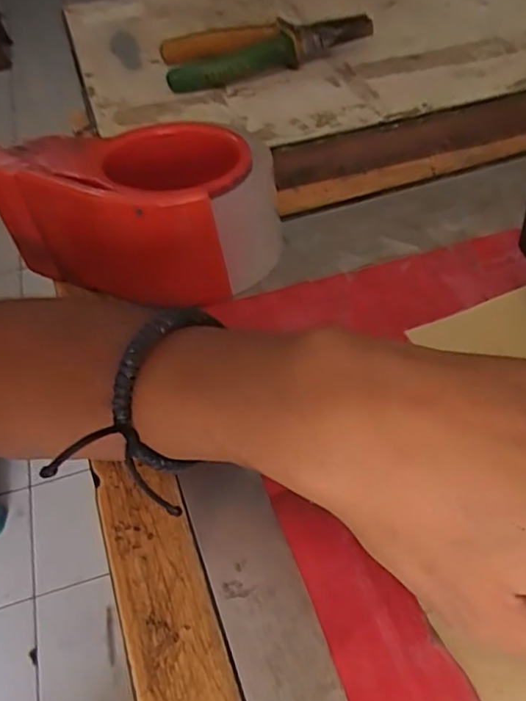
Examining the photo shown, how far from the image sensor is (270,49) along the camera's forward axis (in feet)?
1.818

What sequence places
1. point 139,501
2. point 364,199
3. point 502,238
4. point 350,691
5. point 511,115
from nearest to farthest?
point 350,691 → point 139,501 → point 502,238 → point 364,199 → point 511,115

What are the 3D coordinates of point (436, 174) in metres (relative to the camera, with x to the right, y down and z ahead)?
(0.122, -0.113, 0.408)

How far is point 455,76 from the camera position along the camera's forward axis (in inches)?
19.36

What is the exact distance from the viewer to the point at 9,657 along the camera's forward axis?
109.5 cm

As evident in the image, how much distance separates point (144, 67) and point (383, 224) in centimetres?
31.6

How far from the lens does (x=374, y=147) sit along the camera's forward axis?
44.1cm

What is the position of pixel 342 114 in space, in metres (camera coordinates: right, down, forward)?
(0.067, -0.169, 0.477)

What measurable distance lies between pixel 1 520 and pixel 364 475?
144.6 centimetres

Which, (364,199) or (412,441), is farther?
(364,199)

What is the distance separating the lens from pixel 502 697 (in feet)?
0.496

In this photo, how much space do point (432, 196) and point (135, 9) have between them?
0.436m

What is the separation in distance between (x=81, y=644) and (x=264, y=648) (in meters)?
1.066

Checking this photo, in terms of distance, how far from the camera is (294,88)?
532 mm

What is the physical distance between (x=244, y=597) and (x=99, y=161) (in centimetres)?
24.2

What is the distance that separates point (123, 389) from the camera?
0.652ft

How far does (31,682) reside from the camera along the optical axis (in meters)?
1.047

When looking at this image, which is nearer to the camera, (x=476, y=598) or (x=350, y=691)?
(x=476, y=598)

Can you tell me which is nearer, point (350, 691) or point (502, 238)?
point (350, 691)

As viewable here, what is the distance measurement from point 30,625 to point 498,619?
122.2 cm

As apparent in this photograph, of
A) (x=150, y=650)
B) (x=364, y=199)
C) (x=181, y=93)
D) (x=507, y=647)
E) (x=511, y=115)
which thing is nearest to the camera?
(x=507, y=647)

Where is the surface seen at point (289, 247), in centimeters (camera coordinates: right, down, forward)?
(2.0, -5.6, 36.7)

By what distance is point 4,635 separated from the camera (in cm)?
113.0
